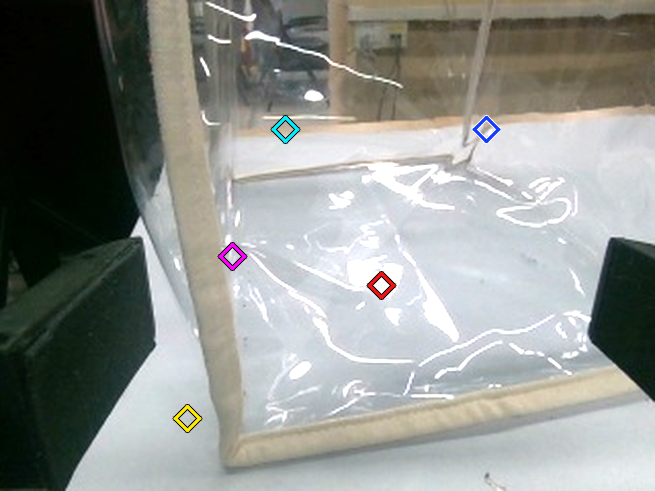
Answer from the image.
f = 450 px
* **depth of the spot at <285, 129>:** 44.8 cm
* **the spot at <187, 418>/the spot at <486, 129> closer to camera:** the spot at <187, 418>
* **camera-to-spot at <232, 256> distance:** 25.6 cm
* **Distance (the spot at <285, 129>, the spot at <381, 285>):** 26.5 cm
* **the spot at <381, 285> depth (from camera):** 23.4 cm
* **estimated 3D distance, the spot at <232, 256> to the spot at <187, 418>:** 10.6 cm
